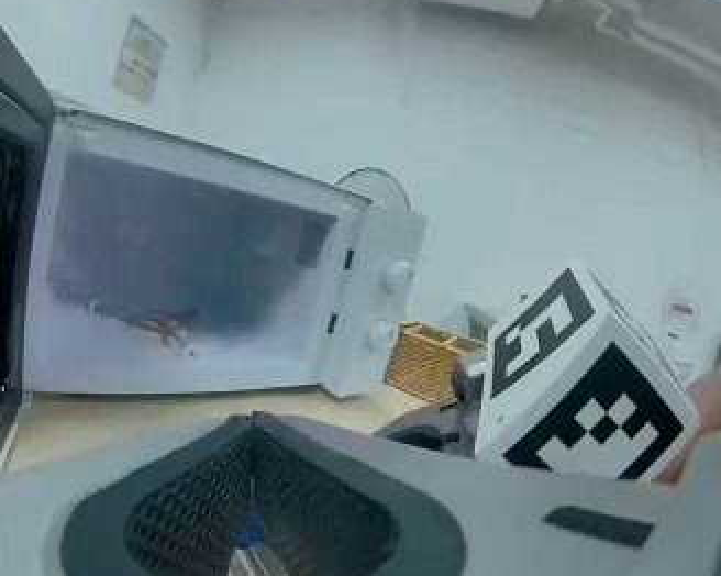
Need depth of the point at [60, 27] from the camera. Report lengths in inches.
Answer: 38.7
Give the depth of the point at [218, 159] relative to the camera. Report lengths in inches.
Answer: 10.0
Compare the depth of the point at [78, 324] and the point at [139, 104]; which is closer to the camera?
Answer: point at [78, 324]
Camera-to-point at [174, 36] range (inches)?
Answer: 74.5
